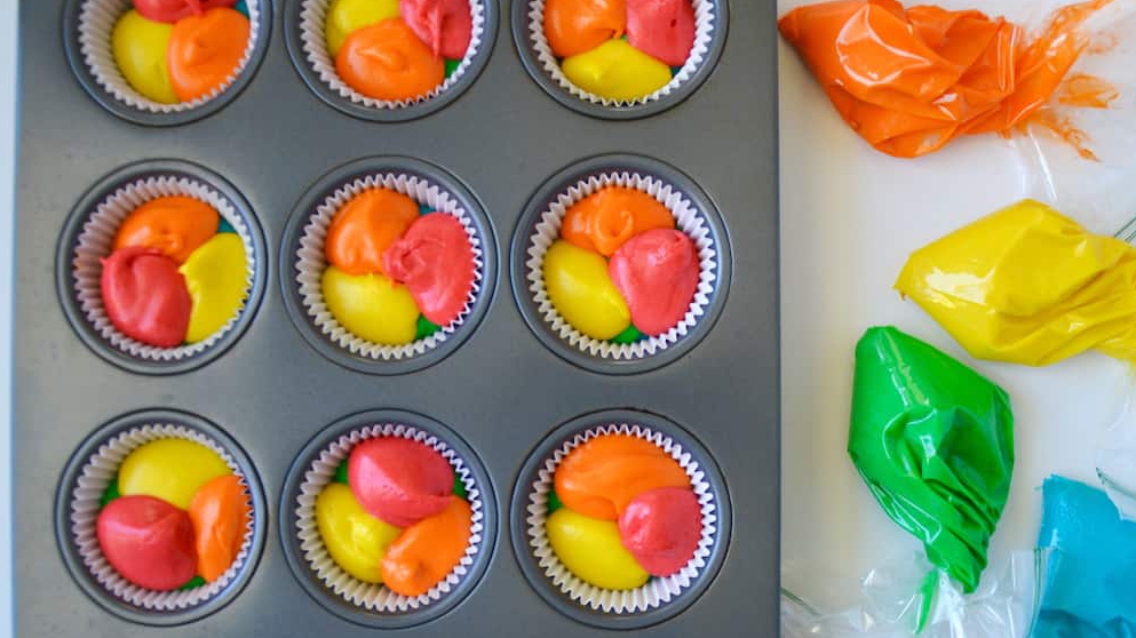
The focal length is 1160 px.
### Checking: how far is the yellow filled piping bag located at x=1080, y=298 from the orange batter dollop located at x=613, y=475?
18.6 cm

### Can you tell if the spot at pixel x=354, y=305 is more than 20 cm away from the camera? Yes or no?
yes

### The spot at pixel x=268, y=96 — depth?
38.9 cm

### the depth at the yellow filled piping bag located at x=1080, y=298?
42.7 cm

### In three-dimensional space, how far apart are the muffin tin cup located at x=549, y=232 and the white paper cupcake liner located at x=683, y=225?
4.7 cm

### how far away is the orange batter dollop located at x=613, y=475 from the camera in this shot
38.8 cm

